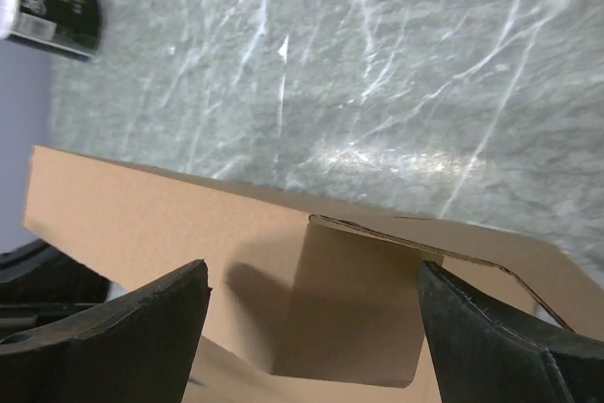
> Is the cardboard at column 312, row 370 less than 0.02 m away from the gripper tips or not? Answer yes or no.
No
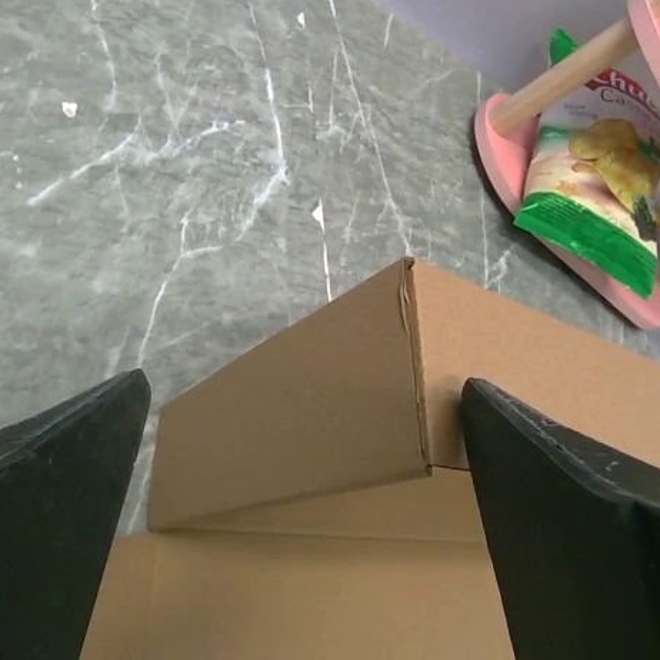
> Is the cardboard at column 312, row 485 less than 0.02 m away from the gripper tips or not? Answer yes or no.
No
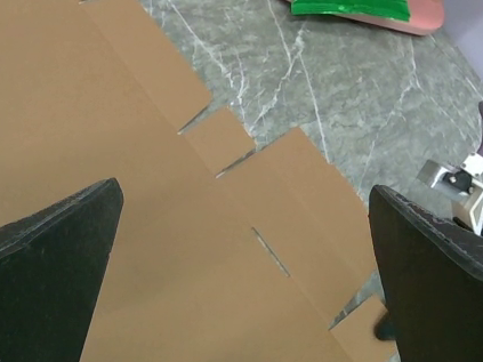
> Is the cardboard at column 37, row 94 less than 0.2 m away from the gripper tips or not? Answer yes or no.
No
